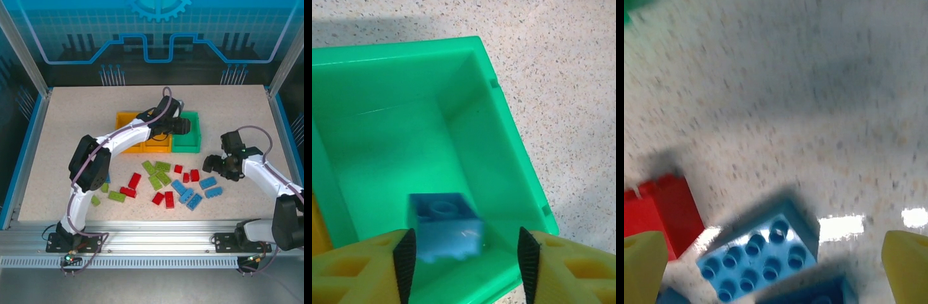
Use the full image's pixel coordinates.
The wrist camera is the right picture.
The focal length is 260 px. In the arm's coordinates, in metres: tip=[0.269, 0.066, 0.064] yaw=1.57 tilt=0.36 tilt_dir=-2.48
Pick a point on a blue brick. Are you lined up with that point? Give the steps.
Blue brick: pixel (756, 260)
Spot straight below the gripper: (795, 191)
Error right in the picture ≈ -0.019 m
Error up in the picture ≈ -0.034 m
Picture right, in the arm's axes = (cos(yaw), sin(yaw)) = (cos(1.57), sin(1.57)) = (0.001, 1.000)
Picture up, in the arm's axes = (-sin(yaw), cos(yaw)) = (-1.000, 0.001)
Move = error right × picture right + error up × picture up = -0.019 × (0.001, 1.000) + (-0.034) × (-1.000, 0.001) = (0.034, -0.019) m
Target = tip + move = (0.269, 0.066) + (0.034, -0.019) = (0.303, 0.047) m
Length of the move = √(0.034² + (-0.019)²) = 0.039 m
Lined up (within 0.02 m)? 0.039 ≥ 0.02, so no
